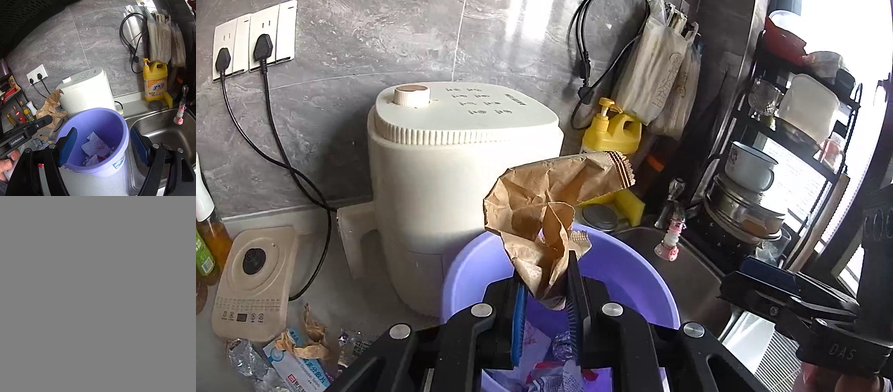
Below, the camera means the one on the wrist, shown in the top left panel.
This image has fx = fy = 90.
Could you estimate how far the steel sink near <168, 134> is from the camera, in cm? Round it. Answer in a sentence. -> It's roughly 39 cm from the lens.
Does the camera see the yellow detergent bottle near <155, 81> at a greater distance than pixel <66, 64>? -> No
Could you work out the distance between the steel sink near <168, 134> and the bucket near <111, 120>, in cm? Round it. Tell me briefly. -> Around 42 cm.
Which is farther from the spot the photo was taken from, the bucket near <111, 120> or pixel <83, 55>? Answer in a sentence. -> Pixel <83, 55> is further away.
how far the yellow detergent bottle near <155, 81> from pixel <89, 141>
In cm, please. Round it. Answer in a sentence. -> I get 41 cm.
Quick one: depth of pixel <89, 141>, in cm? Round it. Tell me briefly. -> Around 31 cm.
